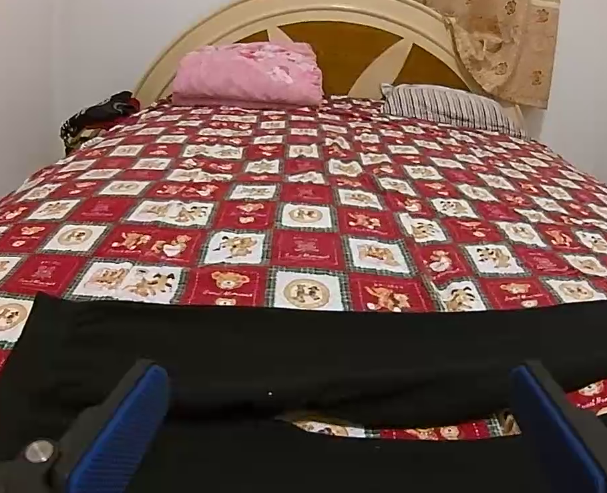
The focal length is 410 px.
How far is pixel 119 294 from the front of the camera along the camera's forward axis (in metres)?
0.423

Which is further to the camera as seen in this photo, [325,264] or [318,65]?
[318,65]

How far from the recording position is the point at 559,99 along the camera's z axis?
171.2 cm

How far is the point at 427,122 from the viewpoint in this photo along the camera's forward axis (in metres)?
1.405

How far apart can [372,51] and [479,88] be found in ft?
1.743

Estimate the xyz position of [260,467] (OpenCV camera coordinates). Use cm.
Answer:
(-3.1, 14.7, 24.4)

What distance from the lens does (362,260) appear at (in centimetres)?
51.0

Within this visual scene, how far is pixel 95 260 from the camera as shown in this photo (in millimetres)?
479

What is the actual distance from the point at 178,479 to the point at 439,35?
190.5cm

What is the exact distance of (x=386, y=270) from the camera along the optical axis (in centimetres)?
49.5

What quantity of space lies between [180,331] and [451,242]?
16.08 inches

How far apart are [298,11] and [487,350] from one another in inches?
66.54

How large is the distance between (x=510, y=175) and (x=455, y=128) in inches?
20.75

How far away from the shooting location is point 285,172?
0.815m

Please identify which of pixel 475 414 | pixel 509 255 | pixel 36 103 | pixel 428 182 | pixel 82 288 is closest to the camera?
pixel 475 414

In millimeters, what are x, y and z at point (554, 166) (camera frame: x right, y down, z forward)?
(778, -251, 1084)

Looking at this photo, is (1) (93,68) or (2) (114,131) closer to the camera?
(2) (114,131)

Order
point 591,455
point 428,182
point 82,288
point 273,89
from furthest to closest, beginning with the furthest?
point 273,89 → point 428,182 → point 82,288 → point 591,455

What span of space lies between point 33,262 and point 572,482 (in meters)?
0.577

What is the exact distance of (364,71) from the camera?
5.600ft

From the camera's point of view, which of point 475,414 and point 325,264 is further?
point 325,264

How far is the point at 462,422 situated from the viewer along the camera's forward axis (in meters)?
0.293

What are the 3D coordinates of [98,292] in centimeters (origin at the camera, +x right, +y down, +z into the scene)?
(-23.4, 5.2, 42.3)
